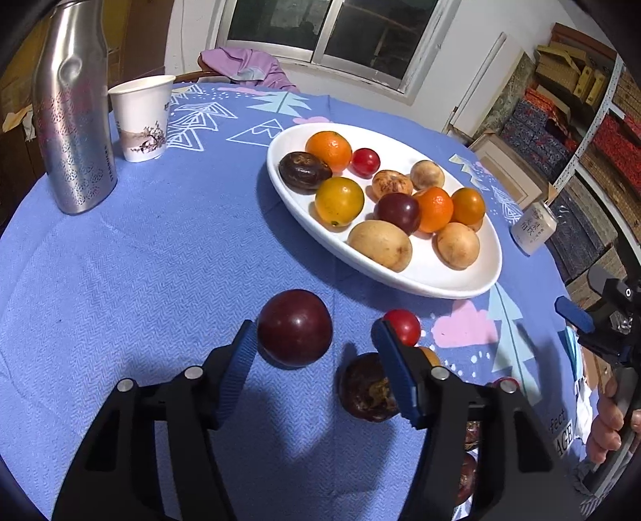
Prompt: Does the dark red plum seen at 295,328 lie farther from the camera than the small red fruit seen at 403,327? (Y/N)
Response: N

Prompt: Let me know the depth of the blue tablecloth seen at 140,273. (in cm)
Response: approx. 13.0 centimetres

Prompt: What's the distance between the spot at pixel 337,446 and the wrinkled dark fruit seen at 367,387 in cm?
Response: approx. 3.8 centimetres

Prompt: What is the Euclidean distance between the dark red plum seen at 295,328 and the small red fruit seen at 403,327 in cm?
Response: approx. 7.2 centimetres

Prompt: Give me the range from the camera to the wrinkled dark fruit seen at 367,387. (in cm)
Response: approx. 11.2 centimetres

